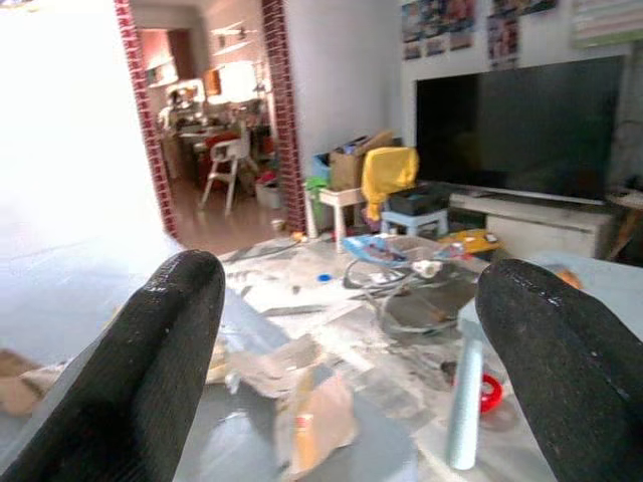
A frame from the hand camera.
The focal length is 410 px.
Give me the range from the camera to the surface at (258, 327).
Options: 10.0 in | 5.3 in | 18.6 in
18.6 in
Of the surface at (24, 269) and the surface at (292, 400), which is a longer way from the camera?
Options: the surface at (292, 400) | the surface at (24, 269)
the surface at (24, 269)
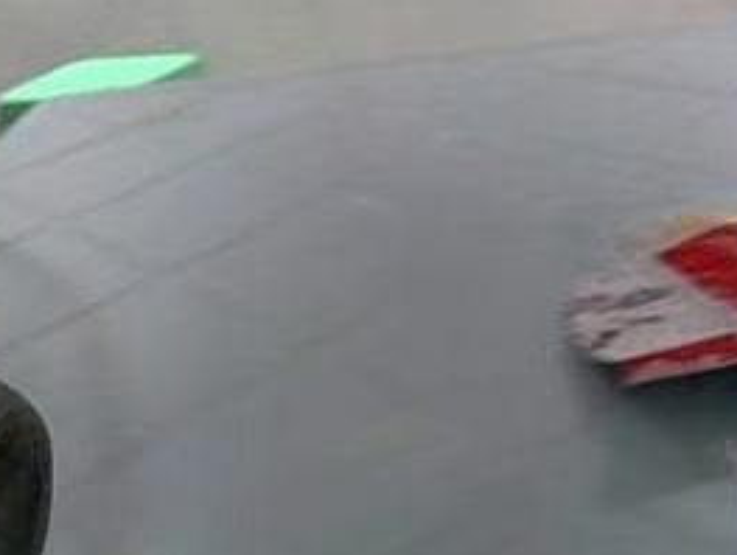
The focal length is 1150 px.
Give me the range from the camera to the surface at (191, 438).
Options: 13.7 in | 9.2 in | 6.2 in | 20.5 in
13.7 in
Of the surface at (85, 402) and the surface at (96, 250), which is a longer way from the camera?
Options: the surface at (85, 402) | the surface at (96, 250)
the surface at (96, 250)
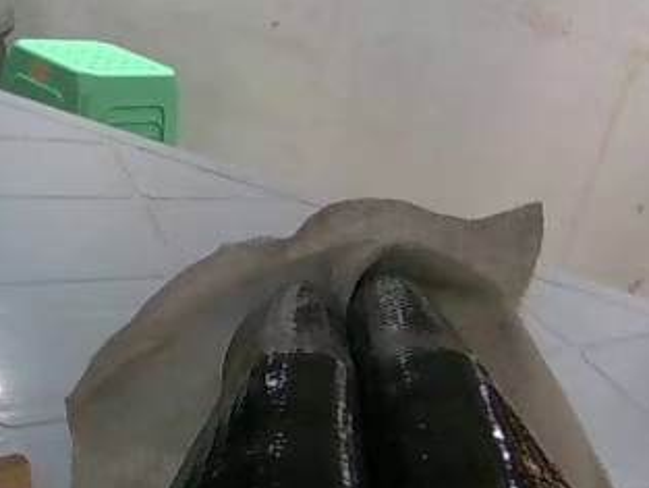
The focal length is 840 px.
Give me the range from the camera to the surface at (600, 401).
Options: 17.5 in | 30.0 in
17.5 in
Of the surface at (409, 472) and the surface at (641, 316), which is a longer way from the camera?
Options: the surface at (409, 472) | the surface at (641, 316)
the surface at (641, 316)
